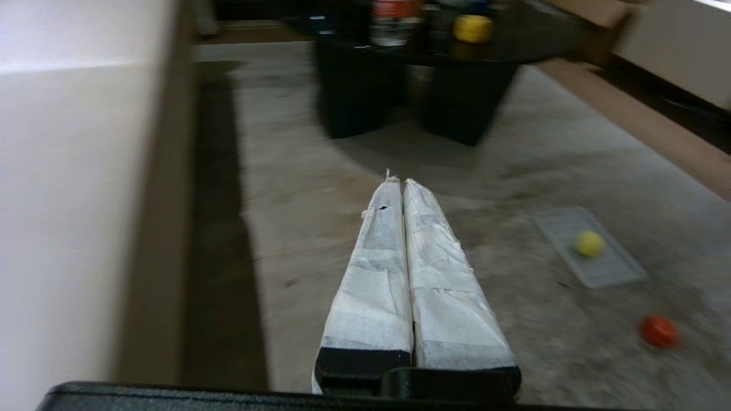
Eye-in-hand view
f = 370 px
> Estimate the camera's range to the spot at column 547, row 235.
104.6 cm or so.
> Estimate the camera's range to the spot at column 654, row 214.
115.0 cm or so.
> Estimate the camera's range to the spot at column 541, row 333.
82.8 cm or so.
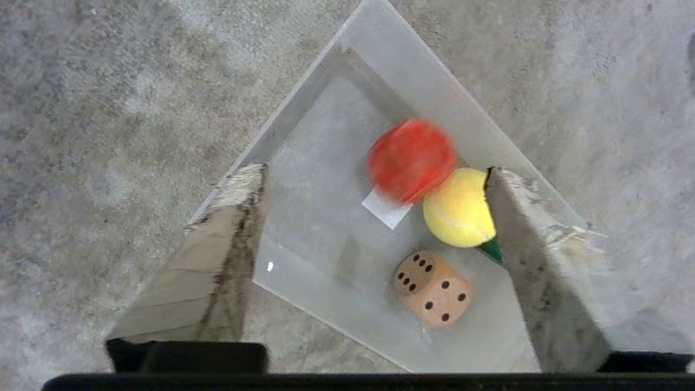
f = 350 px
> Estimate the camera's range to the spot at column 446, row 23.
30.9 cm or so.
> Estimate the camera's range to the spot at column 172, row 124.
25.8 cm or so.
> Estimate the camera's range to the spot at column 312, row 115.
28.8 cm or so.
